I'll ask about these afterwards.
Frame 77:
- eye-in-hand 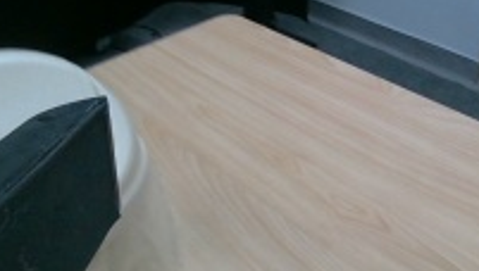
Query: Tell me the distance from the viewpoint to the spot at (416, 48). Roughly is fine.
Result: The camera is 174 cm from the spot at (416, 48).
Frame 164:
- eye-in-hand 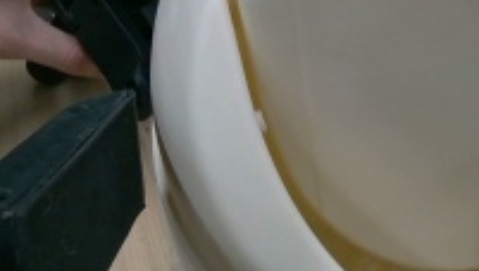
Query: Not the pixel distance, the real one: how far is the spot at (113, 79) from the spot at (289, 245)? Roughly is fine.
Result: roughly 19 cm
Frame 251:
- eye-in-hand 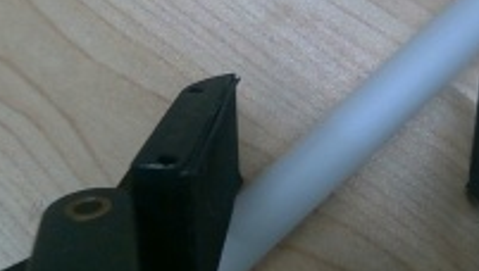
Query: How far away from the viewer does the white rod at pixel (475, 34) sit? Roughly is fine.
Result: Approximately 10 cm.
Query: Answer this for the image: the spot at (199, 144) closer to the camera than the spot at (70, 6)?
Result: yep
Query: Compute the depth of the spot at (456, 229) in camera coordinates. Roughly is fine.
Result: Roughly 11 cm from the viewpoint.
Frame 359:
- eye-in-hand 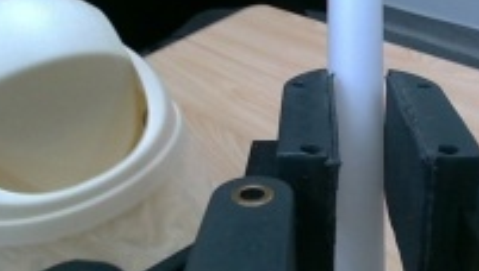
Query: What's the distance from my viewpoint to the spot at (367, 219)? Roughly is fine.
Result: About 9 cm.
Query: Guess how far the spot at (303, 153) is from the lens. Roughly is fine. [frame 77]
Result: It's 50 cm away.
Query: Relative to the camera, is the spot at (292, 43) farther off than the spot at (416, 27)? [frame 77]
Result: nope
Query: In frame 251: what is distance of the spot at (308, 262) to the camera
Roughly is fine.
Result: That's 11 cm.
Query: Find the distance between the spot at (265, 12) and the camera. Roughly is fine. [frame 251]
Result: It's about 12 cm away.
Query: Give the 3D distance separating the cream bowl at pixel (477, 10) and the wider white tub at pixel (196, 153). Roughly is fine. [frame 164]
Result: Close to 5 cm.
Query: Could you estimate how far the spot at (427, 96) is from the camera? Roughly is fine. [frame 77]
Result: It's roughly 157 cm from the lens.
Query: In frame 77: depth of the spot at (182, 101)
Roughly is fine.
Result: It's 59 cm away.
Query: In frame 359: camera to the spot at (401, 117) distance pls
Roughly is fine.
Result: Around 8 cm.
